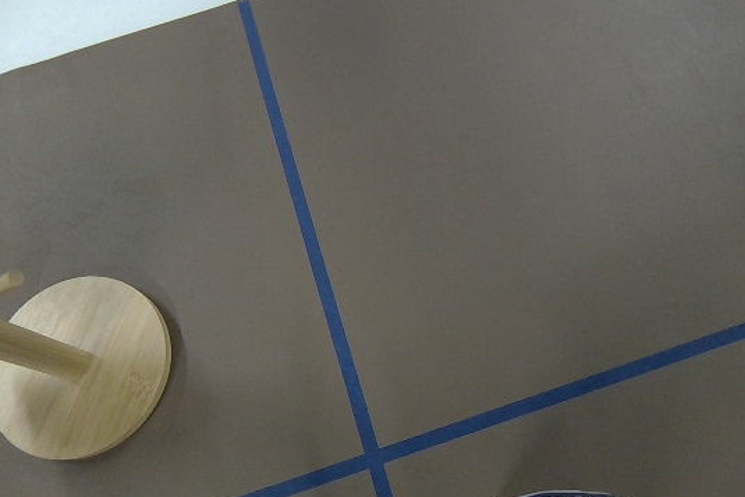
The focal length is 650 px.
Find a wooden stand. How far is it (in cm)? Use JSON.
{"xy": [80, 365], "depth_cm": 43.8}
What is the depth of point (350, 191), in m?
0.495
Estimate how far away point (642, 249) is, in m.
0.467
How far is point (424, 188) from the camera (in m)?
0.492
